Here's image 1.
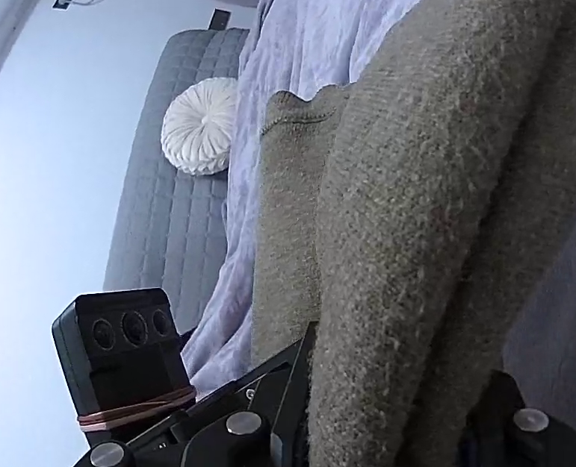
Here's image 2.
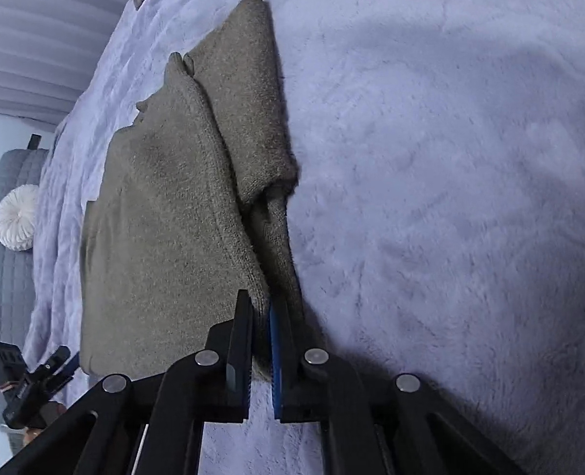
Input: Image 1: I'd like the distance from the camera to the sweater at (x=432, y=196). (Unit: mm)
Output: 66
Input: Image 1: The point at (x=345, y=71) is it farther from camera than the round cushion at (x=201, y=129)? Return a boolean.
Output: False
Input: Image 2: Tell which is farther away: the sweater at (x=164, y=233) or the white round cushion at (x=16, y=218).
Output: white round cushion
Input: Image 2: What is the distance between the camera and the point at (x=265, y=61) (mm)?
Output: 140
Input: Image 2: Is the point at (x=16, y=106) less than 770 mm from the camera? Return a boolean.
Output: False
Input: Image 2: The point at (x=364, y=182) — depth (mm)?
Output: 96
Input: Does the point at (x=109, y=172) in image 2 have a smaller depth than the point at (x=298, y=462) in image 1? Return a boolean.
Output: False
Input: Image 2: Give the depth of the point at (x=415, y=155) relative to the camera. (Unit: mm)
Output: 83
